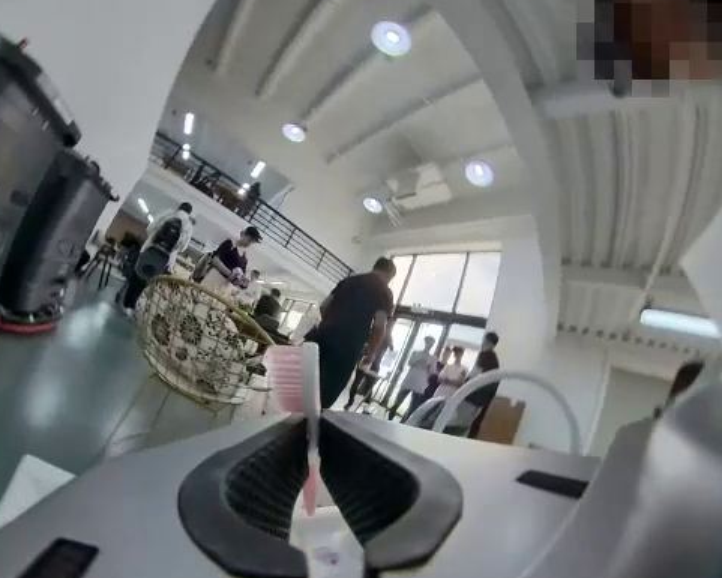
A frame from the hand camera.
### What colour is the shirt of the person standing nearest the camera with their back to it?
Black or very dark

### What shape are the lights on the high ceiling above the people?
They are round.

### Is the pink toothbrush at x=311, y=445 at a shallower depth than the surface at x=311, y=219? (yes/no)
yes

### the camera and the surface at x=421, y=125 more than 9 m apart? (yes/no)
no

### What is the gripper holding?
It is holding a pink and white toothbrush between its jaws.

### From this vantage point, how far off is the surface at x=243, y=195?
4.80 m

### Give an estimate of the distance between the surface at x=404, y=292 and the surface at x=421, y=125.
3.86 m

